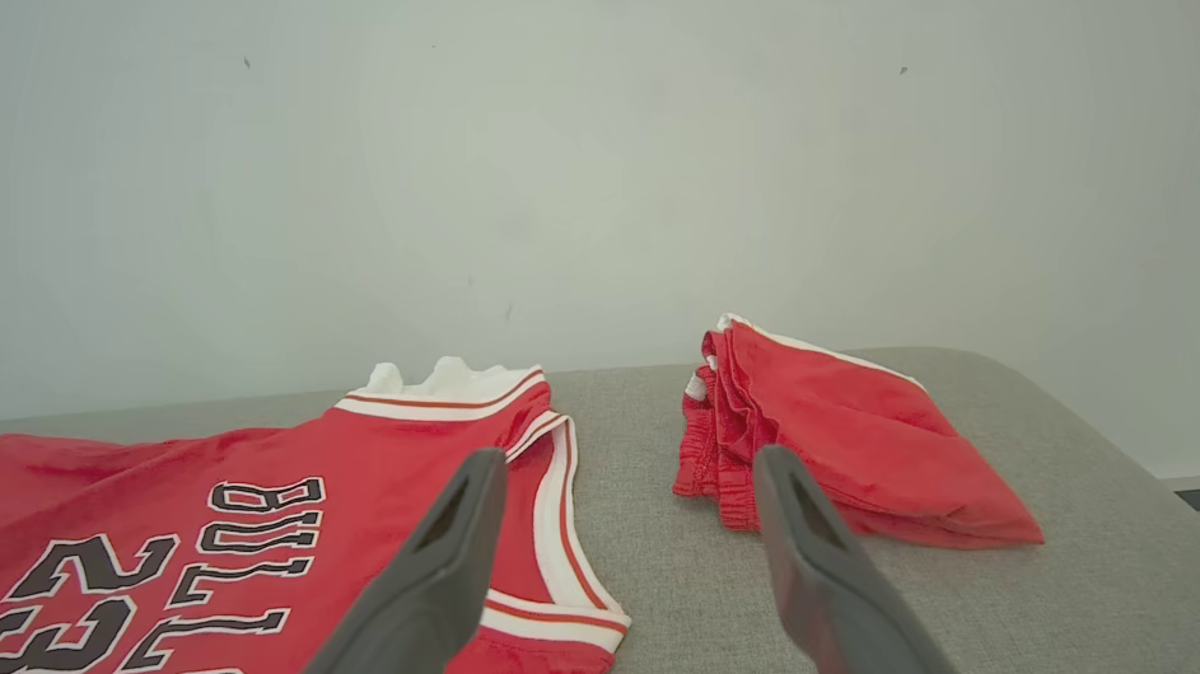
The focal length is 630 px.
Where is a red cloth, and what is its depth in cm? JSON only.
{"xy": [784, 393], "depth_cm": 33.4}
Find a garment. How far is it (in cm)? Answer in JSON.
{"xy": [88, 619], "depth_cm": 27.2}
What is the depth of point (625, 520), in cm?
31.9
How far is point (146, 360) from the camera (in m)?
0.63
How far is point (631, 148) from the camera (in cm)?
55.4
